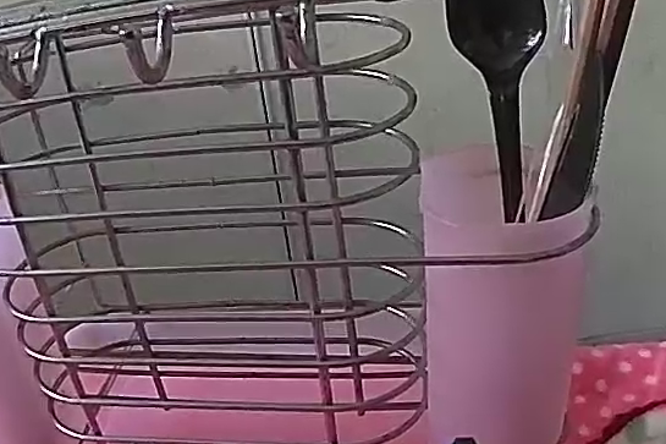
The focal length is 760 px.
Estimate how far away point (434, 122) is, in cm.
92.5
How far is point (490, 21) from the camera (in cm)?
24.5
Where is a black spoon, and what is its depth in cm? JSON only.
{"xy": [494, 1], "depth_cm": 24.3}
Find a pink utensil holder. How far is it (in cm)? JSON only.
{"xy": [500, 332], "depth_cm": 23.5}
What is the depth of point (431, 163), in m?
0.252
